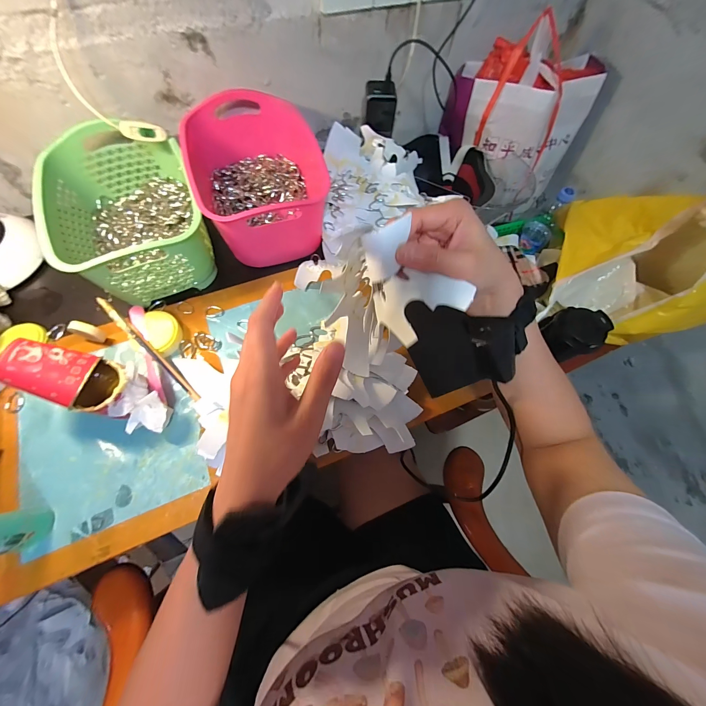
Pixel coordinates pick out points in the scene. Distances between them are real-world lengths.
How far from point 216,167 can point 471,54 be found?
55.3 centimetres

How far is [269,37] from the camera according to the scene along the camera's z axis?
0.456m

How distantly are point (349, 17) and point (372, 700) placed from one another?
2.681ft

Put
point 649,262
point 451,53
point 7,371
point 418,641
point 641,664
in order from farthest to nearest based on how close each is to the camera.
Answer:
point 649,262 > point 451,53 > point 7,371 > point 418,641 > point 641,664

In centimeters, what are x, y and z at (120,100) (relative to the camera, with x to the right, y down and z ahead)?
(-35.7, -38.7, 45.6)

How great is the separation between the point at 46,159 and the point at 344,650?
698 mm

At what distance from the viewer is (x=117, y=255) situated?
36.5 centimetres

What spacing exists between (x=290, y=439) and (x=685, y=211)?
77.6cm

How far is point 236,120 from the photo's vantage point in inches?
20.33

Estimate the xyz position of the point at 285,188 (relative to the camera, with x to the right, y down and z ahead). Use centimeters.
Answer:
(-13.0, -31.4, 56.9)

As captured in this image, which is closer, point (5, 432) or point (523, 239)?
point (5, 432)

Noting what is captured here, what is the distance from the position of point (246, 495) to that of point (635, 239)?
32.71 inches

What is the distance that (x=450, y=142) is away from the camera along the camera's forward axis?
2.283 ft

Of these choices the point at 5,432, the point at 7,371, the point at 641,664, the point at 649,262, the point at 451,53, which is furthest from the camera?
the point at 649,262

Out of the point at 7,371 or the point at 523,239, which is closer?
the point at 7,371

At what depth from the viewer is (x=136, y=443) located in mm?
403

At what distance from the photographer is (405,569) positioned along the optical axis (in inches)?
17.26

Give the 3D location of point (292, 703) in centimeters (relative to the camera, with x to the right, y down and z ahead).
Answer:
(-4.4, 25.2, 21.4)

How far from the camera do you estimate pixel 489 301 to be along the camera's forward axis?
0.932ft

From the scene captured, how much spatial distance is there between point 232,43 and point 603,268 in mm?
777

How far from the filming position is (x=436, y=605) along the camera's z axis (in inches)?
10.00

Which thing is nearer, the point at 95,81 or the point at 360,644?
the point at 360,644

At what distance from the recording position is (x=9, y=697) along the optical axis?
26.61 inches
